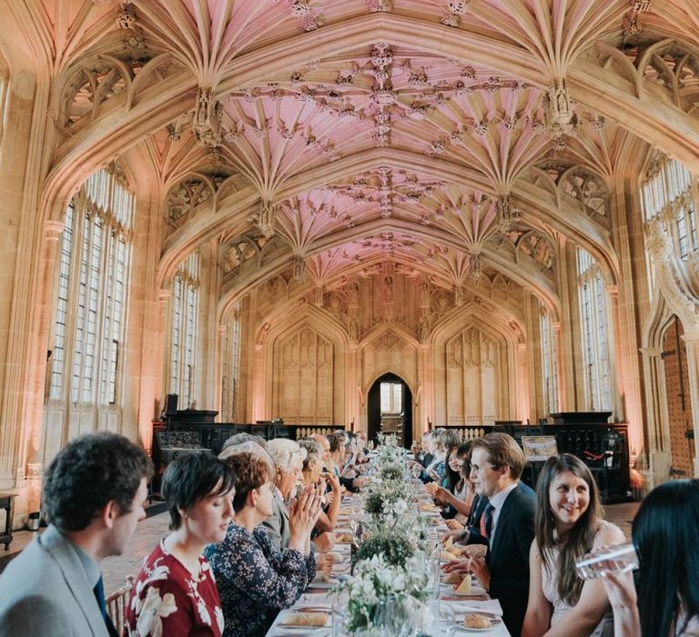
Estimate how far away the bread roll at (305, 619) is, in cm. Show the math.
Edges: (283, 621), (328, 621)
Real span ≈ 18.2 cm
Apparent span = 328 - 283 = 45 px
Focal length ≈ 630 px
Distance from the camera = focal length × real span / apparent span = 630 × 18.2 / 45 = 254.8 cm
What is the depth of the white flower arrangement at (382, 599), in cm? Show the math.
Edges: (333, 590), (432, 590)
Real span ≈ 28.8 cm
Apparent span = 432 - 333 = 99 px
Distance from the camera = focal length × real span / apparent span = 630 × 28.8 / 99 = 183.3 cm
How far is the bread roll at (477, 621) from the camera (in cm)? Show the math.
Edges: (463, 621), (492, 621)
Real span ≈ 11.5 cm
Apparent span = 492 - 463 = 29 px
Distance from the camera = focal length × real span / apparent span = 630 × 11.5 / 29 = 249.8 cm
